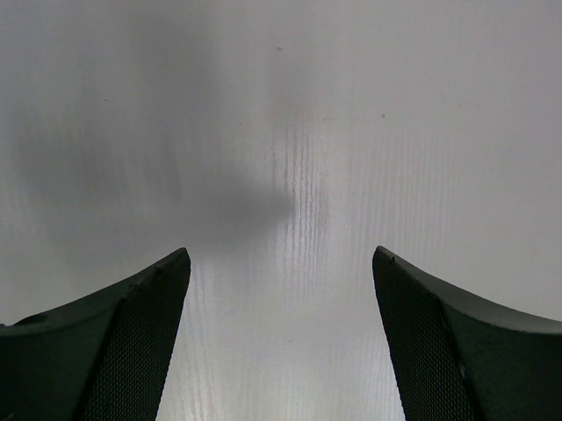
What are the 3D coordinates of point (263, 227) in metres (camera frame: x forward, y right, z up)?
(0.184, -0.008, -0.008)

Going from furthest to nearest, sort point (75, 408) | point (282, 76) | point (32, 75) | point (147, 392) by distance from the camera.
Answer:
point (282, 76) → point (32, 75) → point (147, 392) → point (75, 408)

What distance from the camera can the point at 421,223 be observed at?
0.216 m

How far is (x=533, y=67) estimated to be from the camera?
0.215m

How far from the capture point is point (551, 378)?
54 millimetres

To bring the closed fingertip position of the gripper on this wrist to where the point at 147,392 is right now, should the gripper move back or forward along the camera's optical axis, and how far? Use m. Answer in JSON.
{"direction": "back", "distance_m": 0.047}

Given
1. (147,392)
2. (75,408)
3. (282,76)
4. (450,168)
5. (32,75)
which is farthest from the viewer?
(450,168)

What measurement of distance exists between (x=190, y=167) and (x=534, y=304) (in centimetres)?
28.3

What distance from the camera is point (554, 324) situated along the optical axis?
67mm

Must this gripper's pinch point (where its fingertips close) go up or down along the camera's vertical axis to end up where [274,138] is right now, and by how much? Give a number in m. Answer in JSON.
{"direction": "up", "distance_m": 0.056}

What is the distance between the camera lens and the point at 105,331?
7.9cm

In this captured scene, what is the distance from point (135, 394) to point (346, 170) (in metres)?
0.144

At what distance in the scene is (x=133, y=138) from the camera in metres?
0.156

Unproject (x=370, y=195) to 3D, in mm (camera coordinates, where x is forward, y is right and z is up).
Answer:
(200, 53, 10)

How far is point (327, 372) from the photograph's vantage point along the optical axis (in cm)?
22.0

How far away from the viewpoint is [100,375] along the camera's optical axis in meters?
0.077

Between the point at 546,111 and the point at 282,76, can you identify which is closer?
the point at 282,76

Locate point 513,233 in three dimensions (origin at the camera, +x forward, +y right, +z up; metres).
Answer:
(0.243, 0.169, -0.015)

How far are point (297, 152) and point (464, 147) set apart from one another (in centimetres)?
11.2

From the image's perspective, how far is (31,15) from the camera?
5.33 inches

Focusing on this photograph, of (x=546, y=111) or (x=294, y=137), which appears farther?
(x=546, y=111)

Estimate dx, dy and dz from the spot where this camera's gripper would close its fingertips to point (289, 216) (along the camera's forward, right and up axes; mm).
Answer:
(38, 7, 16)

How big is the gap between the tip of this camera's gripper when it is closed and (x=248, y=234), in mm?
37

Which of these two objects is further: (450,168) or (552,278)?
(552,278)

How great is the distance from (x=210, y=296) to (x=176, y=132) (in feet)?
0.283

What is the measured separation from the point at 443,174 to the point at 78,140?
20.1cm

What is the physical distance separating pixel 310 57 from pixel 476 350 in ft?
0.492
